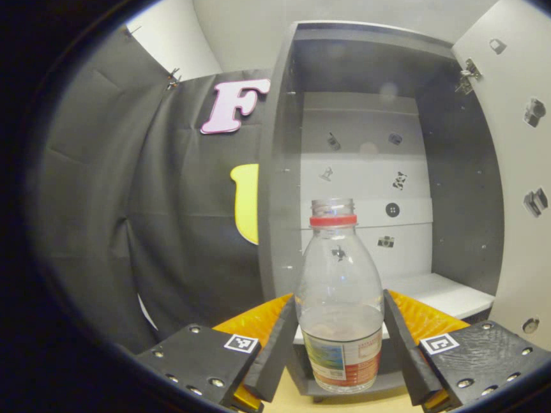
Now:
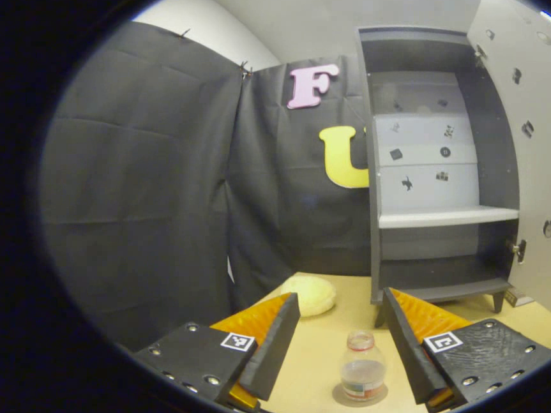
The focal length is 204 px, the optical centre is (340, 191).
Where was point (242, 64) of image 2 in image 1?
[173, 72]
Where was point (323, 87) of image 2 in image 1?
[247, 108]
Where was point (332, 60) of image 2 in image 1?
[268, 73]
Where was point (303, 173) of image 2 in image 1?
[208, 223]
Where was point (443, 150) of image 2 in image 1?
[390, 206]
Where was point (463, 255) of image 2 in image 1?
hidden
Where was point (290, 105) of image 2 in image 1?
[204, 129]
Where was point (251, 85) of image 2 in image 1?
[171, 99]
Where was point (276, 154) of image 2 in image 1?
[178, 193]
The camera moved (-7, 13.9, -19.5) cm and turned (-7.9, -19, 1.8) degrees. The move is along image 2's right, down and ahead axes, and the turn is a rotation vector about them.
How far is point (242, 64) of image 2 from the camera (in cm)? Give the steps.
Match in image 1: (173, 72)
Lens distortion: too large to triangulate
Depth by eye ≈ 106.7 cm
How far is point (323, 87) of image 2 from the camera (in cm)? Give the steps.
Match in image 1: (247, 108)
Lens distortion: too large to triangulate
Depth by eye ≈ 97.1 cm
